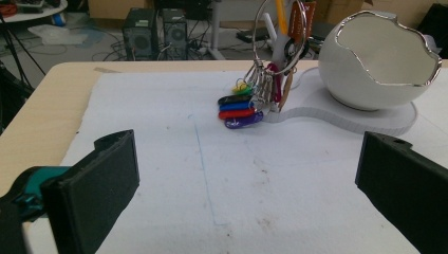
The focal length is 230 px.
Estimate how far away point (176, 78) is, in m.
0.356
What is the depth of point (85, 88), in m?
0.350
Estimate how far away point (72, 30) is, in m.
2.072
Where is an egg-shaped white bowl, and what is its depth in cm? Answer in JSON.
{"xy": [379, 66], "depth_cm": 33.8}
